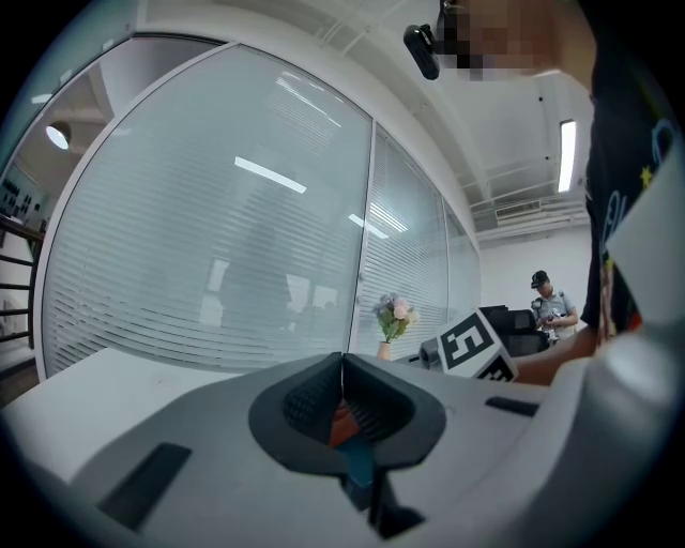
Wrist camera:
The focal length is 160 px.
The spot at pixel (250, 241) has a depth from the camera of 44.3 cm.
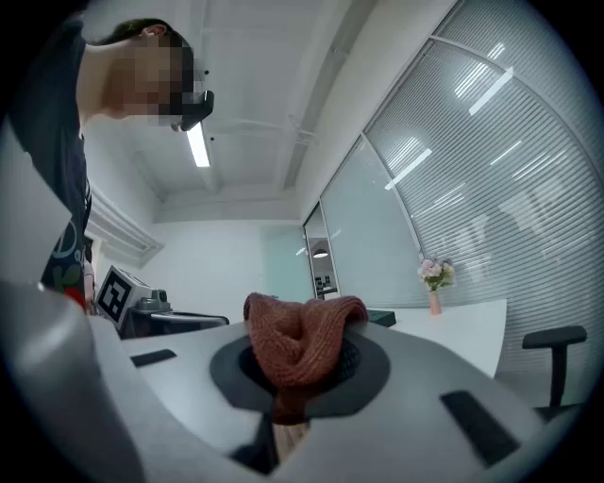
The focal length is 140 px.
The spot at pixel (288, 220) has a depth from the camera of 285.4 cm.
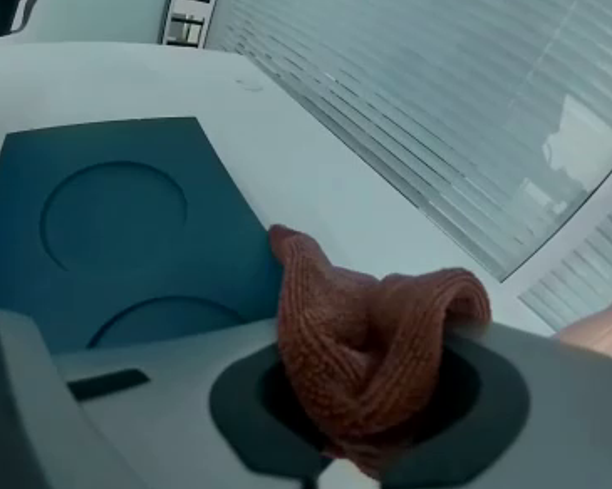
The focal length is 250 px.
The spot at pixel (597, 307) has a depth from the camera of 20.7 cm.
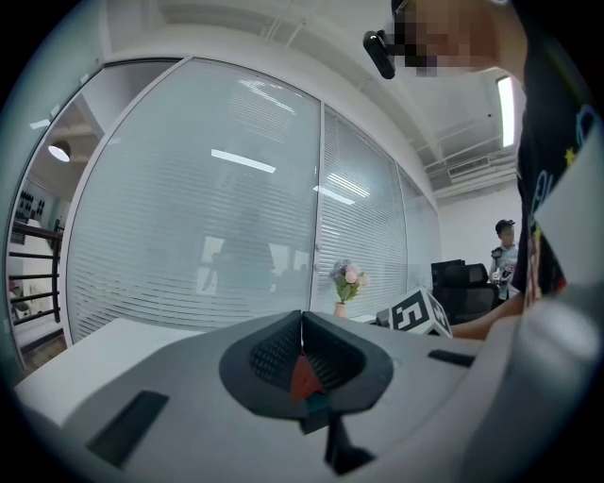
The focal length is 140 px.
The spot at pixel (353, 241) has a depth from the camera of 82.1 cm.
